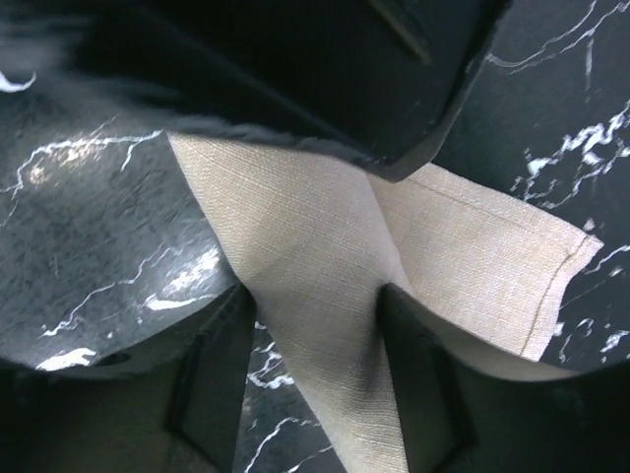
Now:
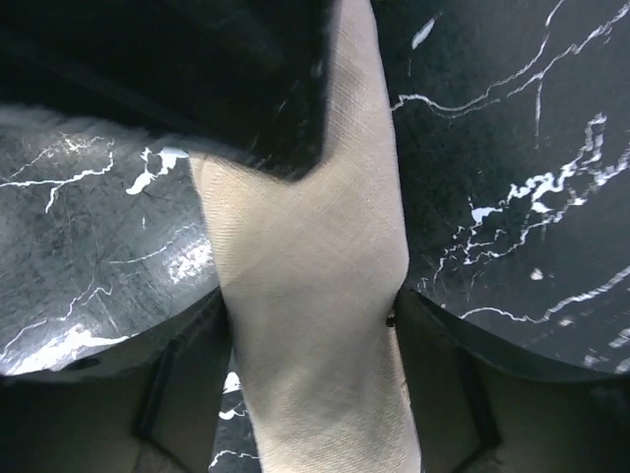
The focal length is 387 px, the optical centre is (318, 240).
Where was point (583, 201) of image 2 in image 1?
[628, 153]
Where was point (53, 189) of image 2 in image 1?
[131, 147]
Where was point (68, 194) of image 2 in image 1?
[144, 152]
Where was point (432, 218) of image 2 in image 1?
[493, 170]
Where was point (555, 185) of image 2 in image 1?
[605, 137]
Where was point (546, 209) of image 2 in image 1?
[596, 160]
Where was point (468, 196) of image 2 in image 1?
[526, 148]
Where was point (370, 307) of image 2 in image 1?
moved
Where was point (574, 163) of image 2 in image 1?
[621, 114]
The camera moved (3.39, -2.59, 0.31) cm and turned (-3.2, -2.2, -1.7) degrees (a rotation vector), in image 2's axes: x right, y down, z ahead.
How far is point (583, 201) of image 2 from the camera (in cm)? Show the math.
In image 1: (628, 153)
Lens distortion: small
With the camera's turn undone = (628, 153) rotated by (3.2, 2.2, 1.7) degrees = (661, 137)
Shift in x = 661 - 583 = 78 px
Pixels from centre = 661 - 318 = 343 px
Depth = (focal length * move right - pixels from centre * move ahead) / shift = (387 * 3.39 - 343 * 0.31) / 78 = (1311.93 - 106.33) / 78 = 1205.6 / 78 = 15.5 cm
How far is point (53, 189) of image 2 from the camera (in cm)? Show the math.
In image 1: (131, 147)
Lens distortion: small
With the camera's turn undone = (131, 147) rotated by (3.2, 2.2, 1.7) degrees = (149, 120)
Shift in x = 149 - 53 = 96 px
Pixels from centre = 149 - 318 = -169 px
Depth = (focal length * move right - pixels from centre * move ahead) / shift = (387 * 3.39 - (-169) * 0.31) / 96 = (1311.93 - (-52.39)) / 96 = 1364.32 / 96 = 14.2 cm
